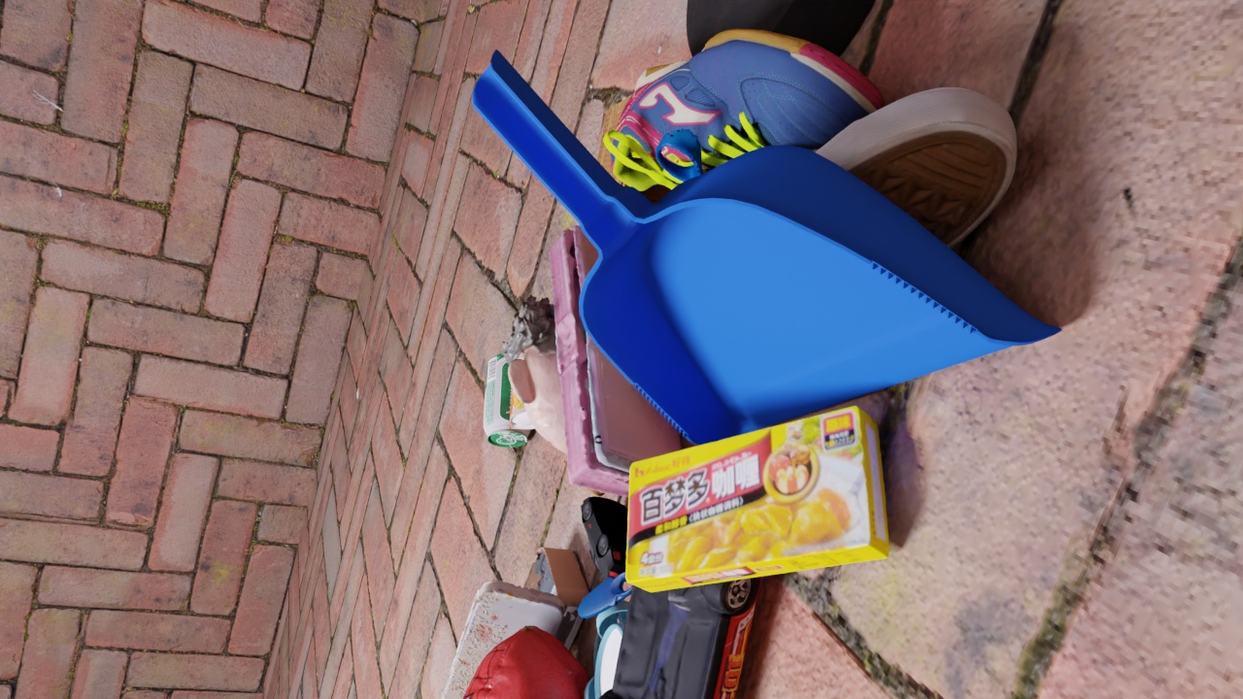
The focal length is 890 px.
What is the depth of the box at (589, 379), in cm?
68.9
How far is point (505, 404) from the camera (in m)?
0.955
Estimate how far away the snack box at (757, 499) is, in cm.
49.1
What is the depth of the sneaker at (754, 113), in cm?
58.7
